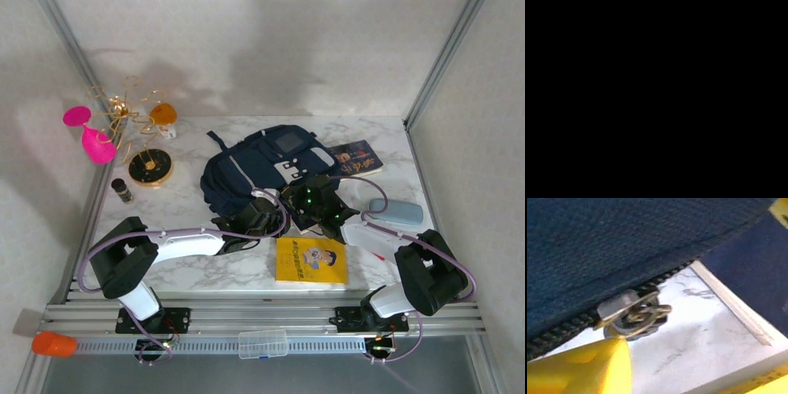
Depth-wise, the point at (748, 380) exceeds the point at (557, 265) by 13.7 cm.
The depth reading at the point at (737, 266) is 18.4 cm.
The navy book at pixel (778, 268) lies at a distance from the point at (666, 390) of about 8.1 cm.
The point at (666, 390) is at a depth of 18.3 cm.
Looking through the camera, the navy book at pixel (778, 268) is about 18.6 cm away.
